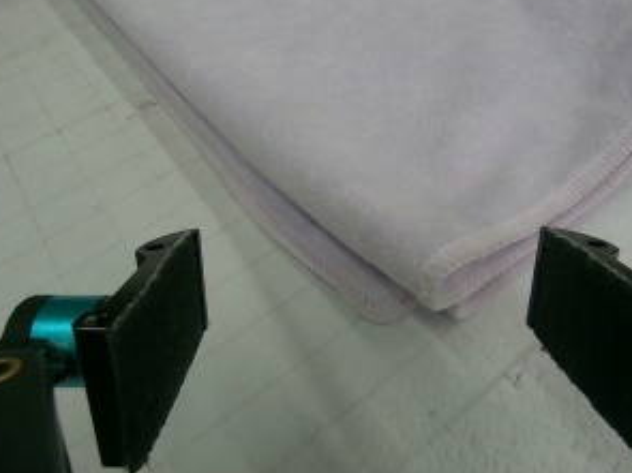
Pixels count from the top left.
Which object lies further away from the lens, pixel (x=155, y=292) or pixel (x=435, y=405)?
Pixel (x=435, y=405).

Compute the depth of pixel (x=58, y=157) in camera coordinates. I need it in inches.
About 7.6 in.

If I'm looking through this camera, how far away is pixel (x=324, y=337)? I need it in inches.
About 5.6 in.

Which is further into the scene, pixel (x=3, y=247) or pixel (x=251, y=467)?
Pixel (x=3, y=247).

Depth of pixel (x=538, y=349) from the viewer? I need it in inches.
About 5.4 in.

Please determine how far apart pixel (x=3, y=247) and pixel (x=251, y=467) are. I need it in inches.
About 4.7 in.

